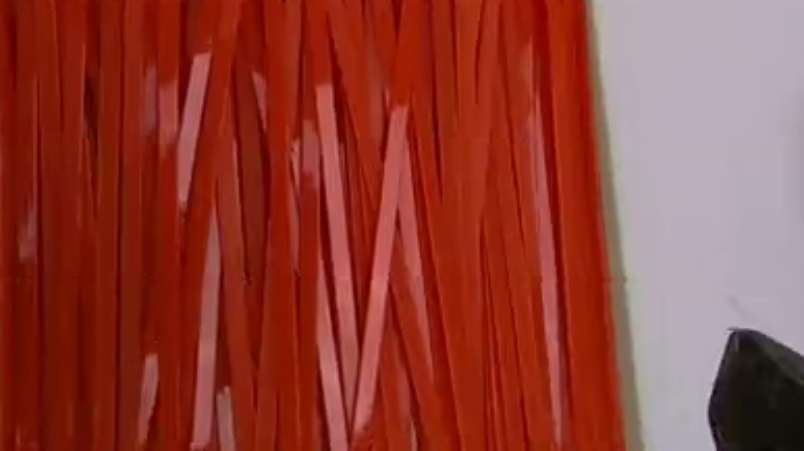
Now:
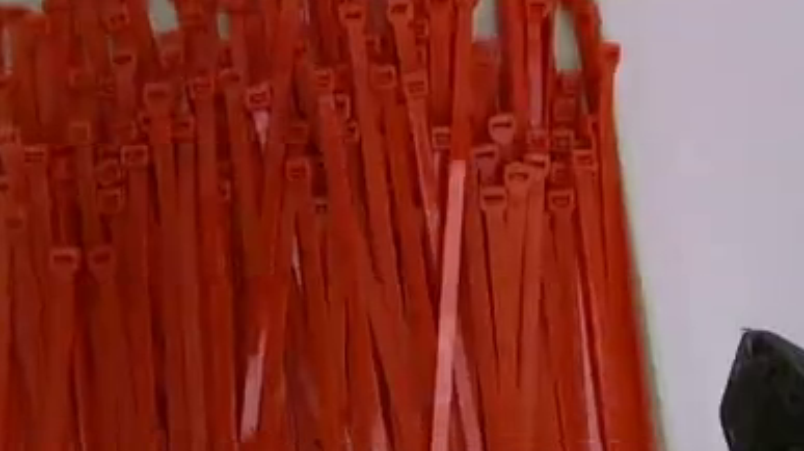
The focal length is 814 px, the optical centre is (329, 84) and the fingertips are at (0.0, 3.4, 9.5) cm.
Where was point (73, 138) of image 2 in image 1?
out of view
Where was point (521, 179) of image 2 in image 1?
out of view
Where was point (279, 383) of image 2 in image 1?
[227, 83]
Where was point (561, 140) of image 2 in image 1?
out of view
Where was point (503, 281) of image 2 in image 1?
out of view
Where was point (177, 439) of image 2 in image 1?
[107, 134]
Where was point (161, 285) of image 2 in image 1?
out of view
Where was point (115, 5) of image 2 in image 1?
out of view
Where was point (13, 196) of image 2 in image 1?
out of view
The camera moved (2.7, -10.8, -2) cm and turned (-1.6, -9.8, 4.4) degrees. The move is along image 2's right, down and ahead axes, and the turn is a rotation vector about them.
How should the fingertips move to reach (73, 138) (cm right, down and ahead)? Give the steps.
In image 1: out of view, so can't triangulate
Estimated depth ≈ 27.6 cm
Right of the camera = (x - centre x) × depth / focal length = (73 - 329) × 27.6 / 814 = -8.7 cm
Down from the camera = (y - centre y) × depth / focal length = (138 - 84) × 27.6 / 814 = 1.8 cm
Offset = (right, down, depth) - fingertips = (-8.7, 1.8, 27.6) - (0.0, 3.4, 9.5) = (-8.7, -1.6, 18.1) cm
If I closed now, would that point be between the fingertips? no
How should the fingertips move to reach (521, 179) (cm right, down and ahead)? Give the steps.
In image 1: out of view, so can't triangulate
Estimated depth ≈ 27.9 cm
Right of the camera = (x - centre x) × depth / focal length = (521 - 329) × 27.9 / 814 = 6.6 cm
Down from the camera = (y - centre y) × depth / focal length = (179 - 84) × 27.9 / 814 = 3.3 cm
Offset = (right, down, depth) - fingertips = (6.6, 3.3, 27.9) - (0.0, 3.4, 9.5) = (6.6, -0.1, 18.4) cm
If I closed now, would that point be between the fingertips? no
